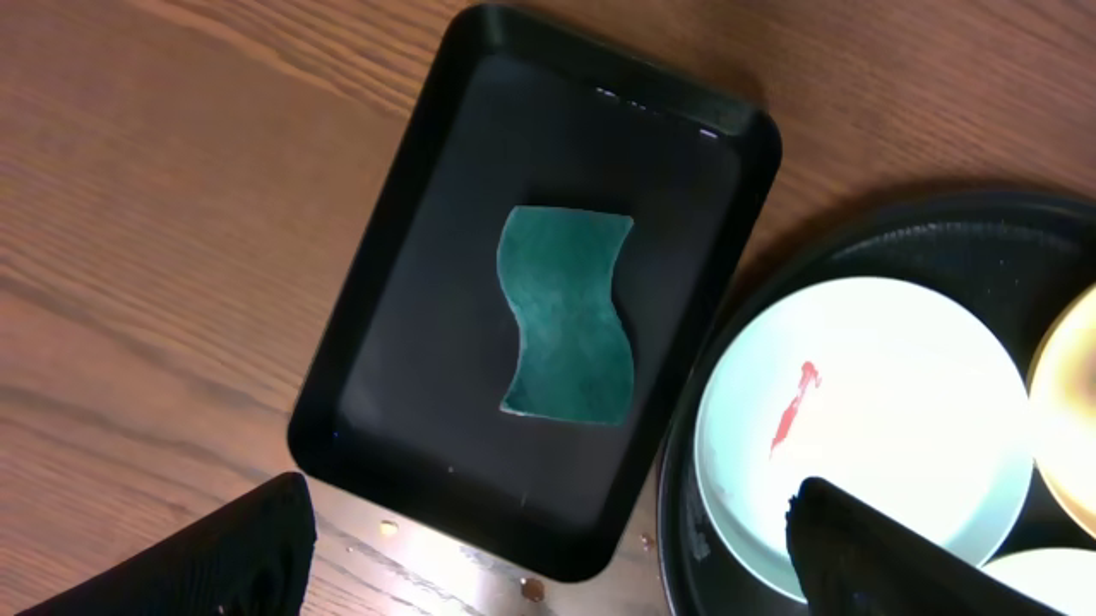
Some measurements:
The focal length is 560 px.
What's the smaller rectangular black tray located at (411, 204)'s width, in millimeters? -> 193
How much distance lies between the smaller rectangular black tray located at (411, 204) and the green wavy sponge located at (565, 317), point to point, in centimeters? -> 11.5
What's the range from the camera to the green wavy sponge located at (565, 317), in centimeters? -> 30.0
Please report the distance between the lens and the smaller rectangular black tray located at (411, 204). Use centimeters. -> 32.8
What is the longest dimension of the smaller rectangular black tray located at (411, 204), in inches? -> 10.8
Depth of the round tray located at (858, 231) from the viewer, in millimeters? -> 309
